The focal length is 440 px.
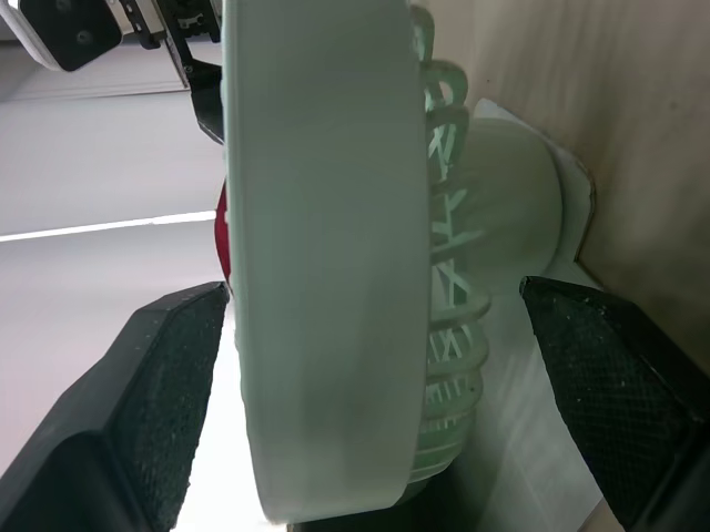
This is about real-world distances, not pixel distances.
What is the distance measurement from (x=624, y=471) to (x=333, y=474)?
4.5cm

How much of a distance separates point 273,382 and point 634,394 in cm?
5.3

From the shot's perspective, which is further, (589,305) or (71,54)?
(71,54)

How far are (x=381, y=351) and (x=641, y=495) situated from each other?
0.044 m

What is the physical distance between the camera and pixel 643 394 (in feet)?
0.205

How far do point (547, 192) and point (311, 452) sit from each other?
3.28 inches

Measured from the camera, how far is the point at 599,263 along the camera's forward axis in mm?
106

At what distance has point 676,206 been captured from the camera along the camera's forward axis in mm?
82

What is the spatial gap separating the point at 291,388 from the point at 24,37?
24.6 centimetres

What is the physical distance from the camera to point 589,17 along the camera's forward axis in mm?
100

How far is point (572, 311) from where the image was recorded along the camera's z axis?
8.2 cm

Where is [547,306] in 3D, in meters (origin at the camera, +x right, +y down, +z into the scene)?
(0.041, 0.010, 0.093)

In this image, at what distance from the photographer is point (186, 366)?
0.075m

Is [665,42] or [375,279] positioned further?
[665,42]

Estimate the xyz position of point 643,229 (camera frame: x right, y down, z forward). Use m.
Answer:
(0.060, -0.007, 0.090)

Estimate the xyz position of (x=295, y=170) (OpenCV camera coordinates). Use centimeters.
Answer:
(-0.8, -1.2, 5.7)

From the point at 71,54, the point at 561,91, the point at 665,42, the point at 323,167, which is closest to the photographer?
the point at 323,167

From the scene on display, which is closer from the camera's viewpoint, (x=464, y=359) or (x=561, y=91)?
(x=464, y=359)

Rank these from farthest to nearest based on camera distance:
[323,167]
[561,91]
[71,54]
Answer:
[71,54] → [561,91] → [323,167]

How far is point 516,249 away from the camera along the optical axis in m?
0.108

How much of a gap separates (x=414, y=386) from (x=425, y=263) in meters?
0.019

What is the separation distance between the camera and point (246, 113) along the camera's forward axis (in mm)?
57

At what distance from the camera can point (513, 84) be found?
0.137 metres
